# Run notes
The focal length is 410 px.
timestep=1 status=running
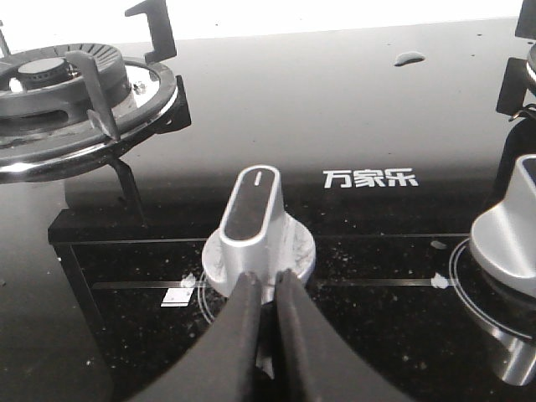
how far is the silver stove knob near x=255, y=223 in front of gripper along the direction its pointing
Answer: 2.7 centimeters
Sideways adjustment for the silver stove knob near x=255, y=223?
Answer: left by 0.3 centimeters
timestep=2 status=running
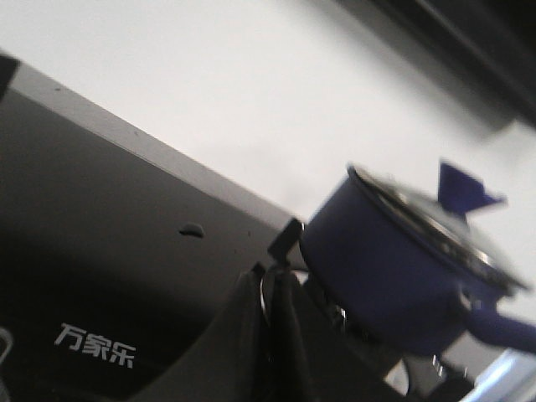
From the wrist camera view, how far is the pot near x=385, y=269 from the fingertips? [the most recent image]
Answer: 20.5 centimeters
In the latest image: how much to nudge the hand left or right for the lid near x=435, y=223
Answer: right by 11.8 centimeters
